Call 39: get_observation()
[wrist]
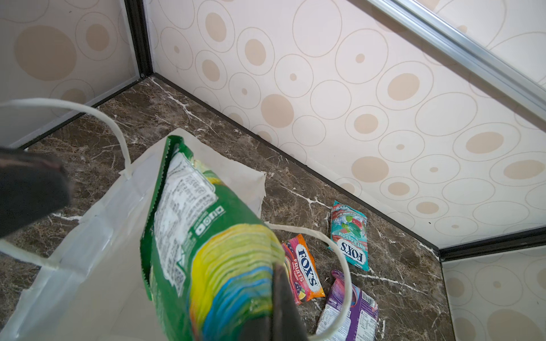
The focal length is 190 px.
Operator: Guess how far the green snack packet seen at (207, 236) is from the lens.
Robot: Roughly 8.8 centimetres
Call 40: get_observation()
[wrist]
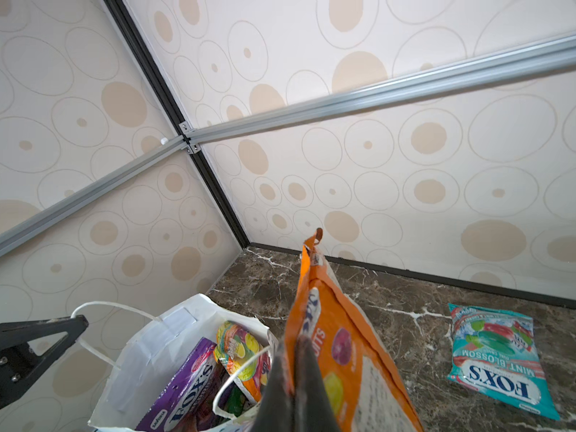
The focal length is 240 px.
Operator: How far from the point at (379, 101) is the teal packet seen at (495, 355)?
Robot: Roughly 44.1 centimetres
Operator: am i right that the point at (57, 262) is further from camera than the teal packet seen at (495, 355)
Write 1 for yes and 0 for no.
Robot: 1
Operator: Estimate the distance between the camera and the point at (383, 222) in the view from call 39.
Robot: Roughly 64.0 centimetres
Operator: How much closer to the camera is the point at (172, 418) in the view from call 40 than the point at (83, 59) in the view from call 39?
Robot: 13.5 centimetres
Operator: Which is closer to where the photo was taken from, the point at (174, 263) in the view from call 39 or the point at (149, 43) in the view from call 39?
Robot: The point at (174, 263) in the view from call 39
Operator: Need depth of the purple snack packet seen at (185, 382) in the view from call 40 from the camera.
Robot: Roughly 34.0 centimetres
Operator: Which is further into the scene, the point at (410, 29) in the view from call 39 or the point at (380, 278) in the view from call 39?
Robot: The point at (380, 278) in the view from call 39
